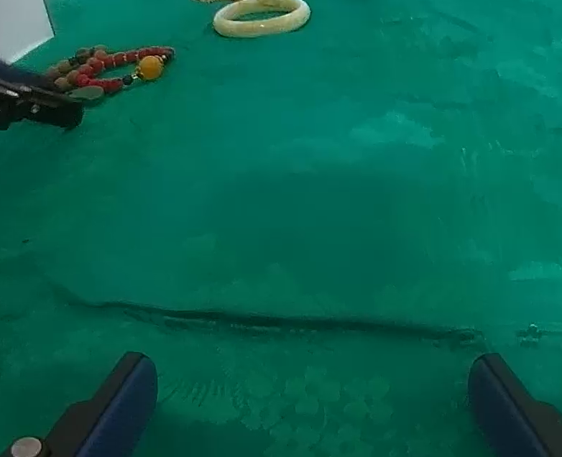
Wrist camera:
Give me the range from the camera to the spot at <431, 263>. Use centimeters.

14.7

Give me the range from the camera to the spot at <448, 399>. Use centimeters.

11.3

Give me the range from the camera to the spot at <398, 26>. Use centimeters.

28.6

